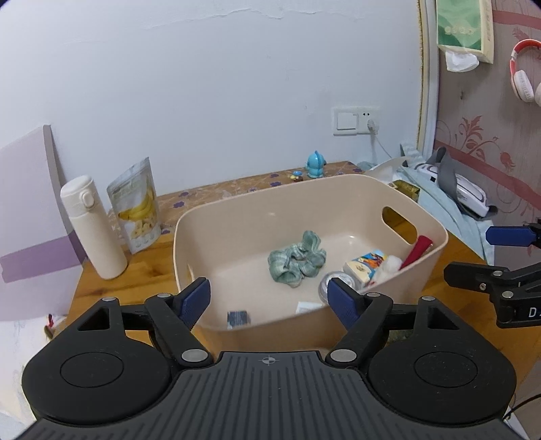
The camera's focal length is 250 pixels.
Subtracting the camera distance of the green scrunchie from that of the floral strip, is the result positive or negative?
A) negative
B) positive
B)

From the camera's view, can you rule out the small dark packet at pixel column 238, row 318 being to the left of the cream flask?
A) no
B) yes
B)

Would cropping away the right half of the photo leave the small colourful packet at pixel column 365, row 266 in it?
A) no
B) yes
A)

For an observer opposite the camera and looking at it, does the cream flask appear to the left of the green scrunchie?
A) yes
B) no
B)

